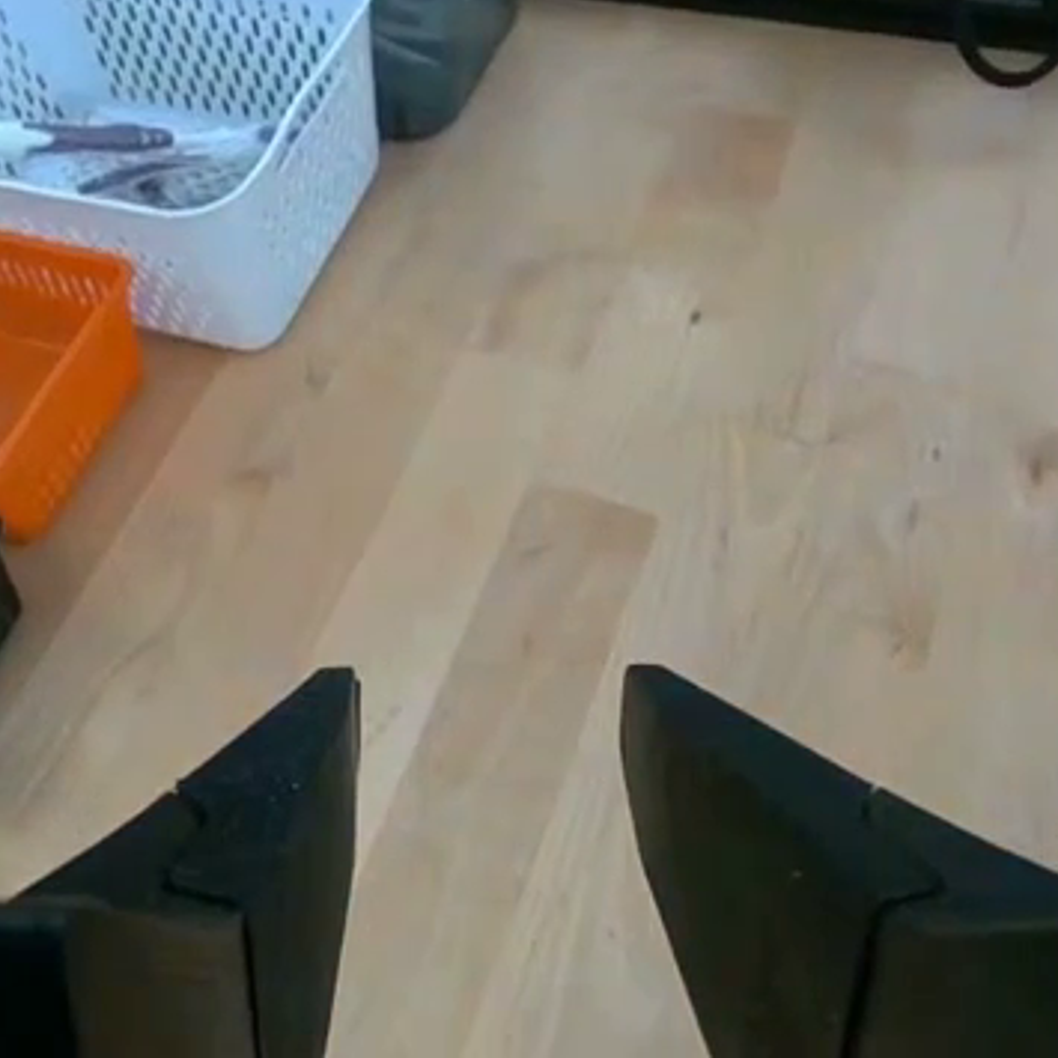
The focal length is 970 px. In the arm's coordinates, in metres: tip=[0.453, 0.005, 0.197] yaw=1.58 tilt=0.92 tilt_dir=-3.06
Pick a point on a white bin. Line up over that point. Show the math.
White bin: at (78, 135)
Where the gripper would land: (502, 966)
Error right in the image ≈ -0.155 m
Error up in the image ≈ 0.308 m
Image right, in the arm's axes = (cos(yaw), sin(yaw)) = (cos(1.58), sin(1.58)) = (-0.009, 1.000)
Image up, in the arm's axes = (-sin(yaw), cos(yaw)) = (-1.000, -0.009)
Move = error right × image right + error up × image up = -0.155 × (-0.009, 1.000) + 0.308 × (-1.000, -0.009) = (-0.307, -0.158) m
Target = tip + move = (0.453, 0.005) + (-0.307, -0.158) = (0.146, -0.153) m
Distance to move = √((-0.307)² + (-0.158)²) = 0.345 m
Lined up to begin with (within 0.02 m)? 0.345 ≥ 0.02, so no
